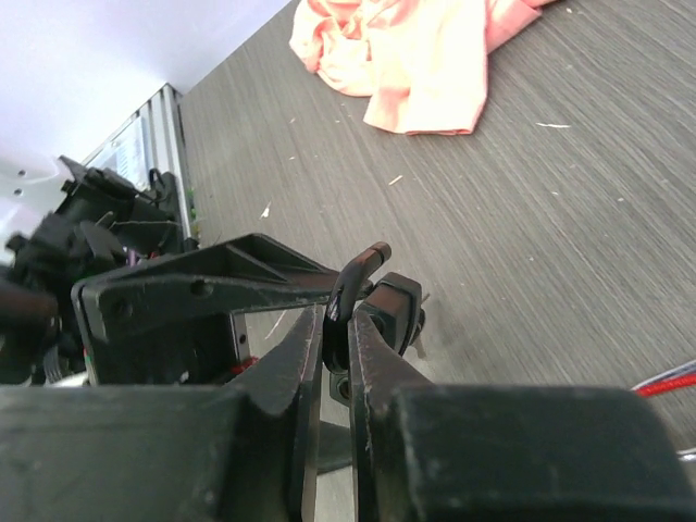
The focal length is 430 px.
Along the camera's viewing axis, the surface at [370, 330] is 11.8 centimetres out.
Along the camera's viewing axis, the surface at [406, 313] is 21.1 centimetres out.
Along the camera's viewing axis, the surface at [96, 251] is 28.1 centimetres out.
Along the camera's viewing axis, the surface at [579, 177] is 31.3 centimetres out.
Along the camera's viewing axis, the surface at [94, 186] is 44.1 centimetres out.
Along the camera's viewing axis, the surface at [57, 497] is 3.0 centimetres out.
